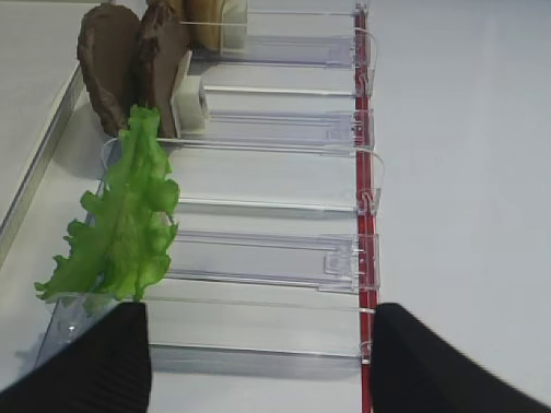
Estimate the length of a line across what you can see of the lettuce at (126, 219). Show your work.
Real size ≈ 5.0 cm
Edges: (82, 195), (172, 244)
Size in pixels = sqrt((172 - 82)^2 + (244 - 195)^2) = 102 px
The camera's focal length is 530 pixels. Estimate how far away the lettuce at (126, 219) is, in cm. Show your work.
Distance from the camera = focal length * real size / size in pixels = 530 * 5.0 / 102 = 26.0 cm
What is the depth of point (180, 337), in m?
0.305
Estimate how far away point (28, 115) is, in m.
0.417
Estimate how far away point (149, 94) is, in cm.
33.0
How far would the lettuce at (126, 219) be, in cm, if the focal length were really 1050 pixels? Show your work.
Distance from the camera = focal length * real size / size in pixels = 1050 * 5.0 / 102 = 51.5 cm
